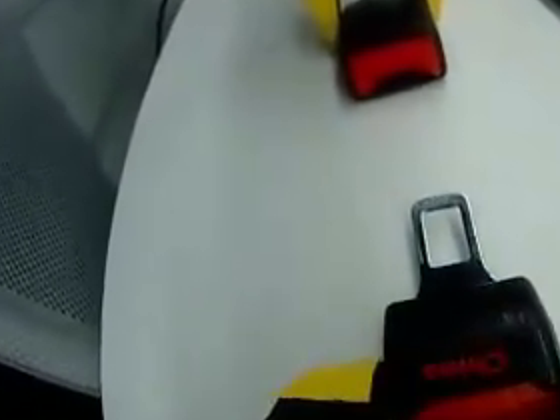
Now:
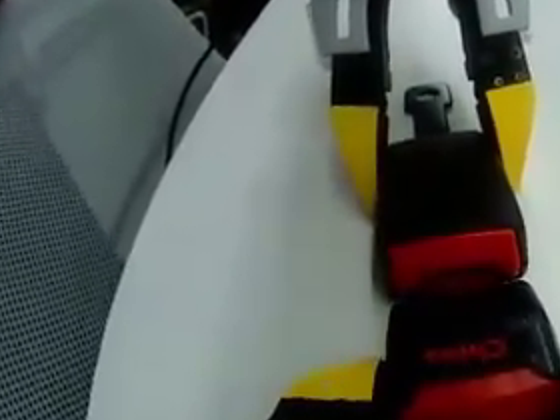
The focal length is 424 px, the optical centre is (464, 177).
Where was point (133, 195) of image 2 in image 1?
[117, 106]
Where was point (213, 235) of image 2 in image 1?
[204, 93]
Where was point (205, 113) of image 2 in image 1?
[178, 24]
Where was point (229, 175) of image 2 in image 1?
[210, 55]
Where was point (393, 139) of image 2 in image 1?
[345, 1]
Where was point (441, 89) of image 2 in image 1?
out of view
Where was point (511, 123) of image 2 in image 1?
out of view
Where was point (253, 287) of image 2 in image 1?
[243, 113]
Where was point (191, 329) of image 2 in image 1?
[195, 154]
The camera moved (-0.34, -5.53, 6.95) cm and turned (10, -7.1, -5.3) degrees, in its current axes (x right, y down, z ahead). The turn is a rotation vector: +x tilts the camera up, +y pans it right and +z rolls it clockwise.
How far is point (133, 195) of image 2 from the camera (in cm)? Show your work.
Match in image 1: (117, 106)
Lens distortion: too large to triangulate
Depth by eye ≈ 28.2 cm
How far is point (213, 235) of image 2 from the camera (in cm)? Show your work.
Match in image 1: (204, 93)
Lens distortion: too large to triangulate
Depth by eye ≈ 19.1 cm
